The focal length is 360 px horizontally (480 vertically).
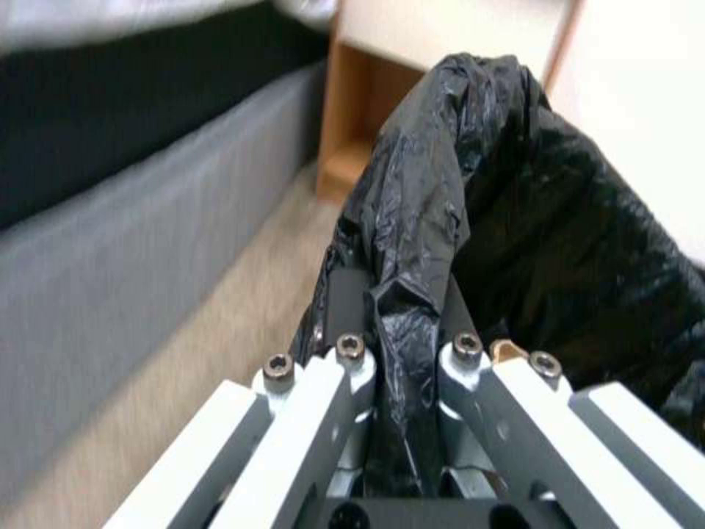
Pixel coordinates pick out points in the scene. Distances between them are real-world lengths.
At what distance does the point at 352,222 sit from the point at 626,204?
15.9cm

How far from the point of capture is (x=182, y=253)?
19.63 inches

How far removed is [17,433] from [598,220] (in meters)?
0.476

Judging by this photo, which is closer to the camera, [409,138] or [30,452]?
[409,138]

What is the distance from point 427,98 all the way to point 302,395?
9.5cm

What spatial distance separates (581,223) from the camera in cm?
19.5

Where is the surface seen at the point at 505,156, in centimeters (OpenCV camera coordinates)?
(7.0, -3.7, 16.3)

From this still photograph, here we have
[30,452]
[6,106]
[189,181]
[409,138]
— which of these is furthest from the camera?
[189,181]

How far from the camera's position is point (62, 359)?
1.164ft

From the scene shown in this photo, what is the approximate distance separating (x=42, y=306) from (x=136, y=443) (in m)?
0.165

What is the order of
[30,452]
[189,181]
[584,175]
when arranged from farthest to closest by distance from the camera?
[189,181] → [30,452] → [584,175]

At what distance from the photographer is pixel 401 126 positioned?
5.00 inches

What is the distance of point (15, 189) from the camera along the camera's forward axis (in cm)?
29.6

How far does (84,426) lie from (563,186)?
0.489 m

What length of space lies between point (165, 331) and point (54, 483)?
16.2 cm

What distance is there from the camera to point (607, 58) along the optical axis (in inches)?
32.46

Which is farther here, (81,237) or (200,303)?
(200,303)

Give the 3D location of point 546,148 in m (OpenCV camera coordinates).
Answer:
(0.096, -0.043, 0.177)

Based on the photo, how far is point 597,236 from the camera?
19.6cm

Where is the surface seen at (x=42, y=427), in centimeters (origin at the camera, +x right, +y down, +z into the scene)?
(-29.8, 11.9, 34.1)

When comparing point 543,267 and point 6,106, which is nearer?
point 543,267

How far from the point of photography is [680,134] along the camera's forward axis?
0.845m

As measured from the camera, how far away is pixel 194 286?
1.732ft
